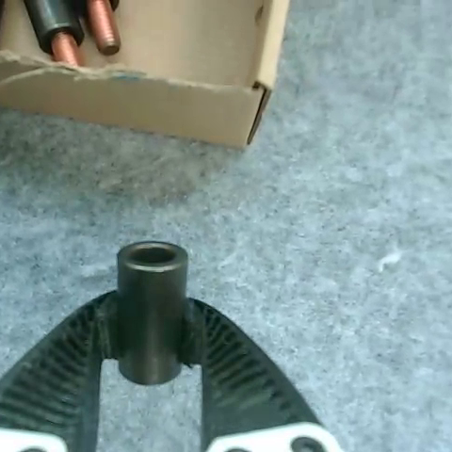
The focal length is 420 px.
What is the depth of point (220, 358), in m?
0.100
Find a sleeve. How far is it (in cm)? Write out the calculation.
Position in the image: (152, 312)
Endpoints: (153, 241), (153, 384)
Apparent size = 384 - 241 = 143 px
Actual size: about 3.9 cm
Depth = focal length * actual size / apparent size = 420 * 3.9 / 143 = 11.5 cm
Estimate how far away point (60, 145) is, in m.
0.175
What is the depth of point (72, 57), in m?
0.174
